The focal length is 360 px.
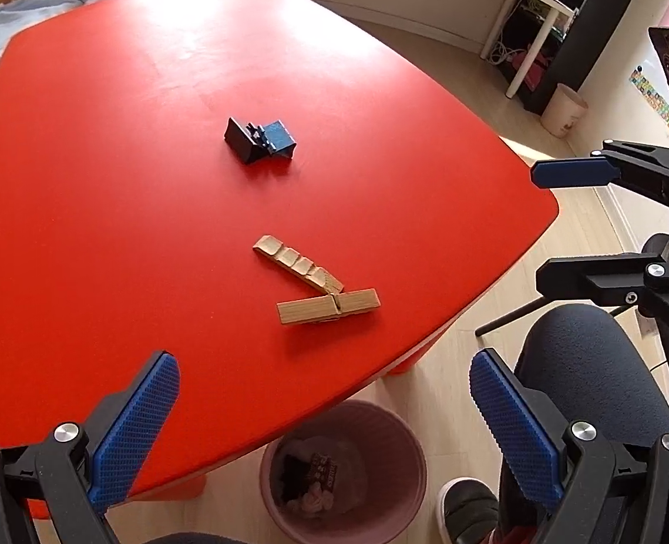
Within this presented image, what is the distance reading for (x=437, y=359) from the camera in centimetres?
73.2

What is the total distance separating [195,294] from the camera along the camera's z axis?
193 millimetres

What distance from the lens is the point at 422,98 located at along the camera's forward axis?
1.188 ft

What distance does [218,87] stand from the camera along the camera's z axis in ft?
0.984

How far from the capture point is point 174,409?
15.8 centimetres

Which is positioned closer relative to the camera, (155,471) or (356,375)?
(155,471)

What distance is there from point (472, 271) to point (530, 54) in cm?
168.8

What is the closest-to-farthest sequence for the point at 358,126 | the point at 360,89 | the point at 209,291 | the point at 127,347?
1. the point at 127,347
2. the point at 209,291
3. the point at 358,126
4. the point at 360,89

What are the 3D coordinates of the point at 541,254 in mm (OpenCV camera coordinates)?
(632, -47, 976)

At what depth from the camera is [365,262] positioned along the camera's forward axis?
0.228 metres

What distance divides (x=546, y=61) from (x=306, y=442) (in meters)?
1.847

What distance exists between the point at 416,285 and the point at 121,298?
180mm

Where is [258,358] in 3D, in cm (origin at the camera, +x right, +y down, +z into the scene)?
(-3.9, 4.6, 18.3)

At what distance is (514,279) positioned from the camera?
2.940 feet

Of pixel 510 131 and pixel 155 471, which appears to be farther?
pixel 510 131

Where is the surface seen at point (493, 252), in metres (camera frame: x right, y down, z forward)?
(0.121, -0.014, 0.258)

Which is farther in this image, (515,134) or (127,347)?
(515,134)

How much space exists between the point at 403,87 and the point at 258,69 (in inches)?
6.37

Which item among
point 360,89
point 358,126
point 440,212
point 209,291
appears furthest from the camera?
point 360,89

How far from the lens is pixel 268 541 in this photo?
48.3cm

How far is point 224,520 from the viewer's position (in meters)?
0.486

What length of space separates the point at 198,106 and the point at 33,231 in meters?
0.178

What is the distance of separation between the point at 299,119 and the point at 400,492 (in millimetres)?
476
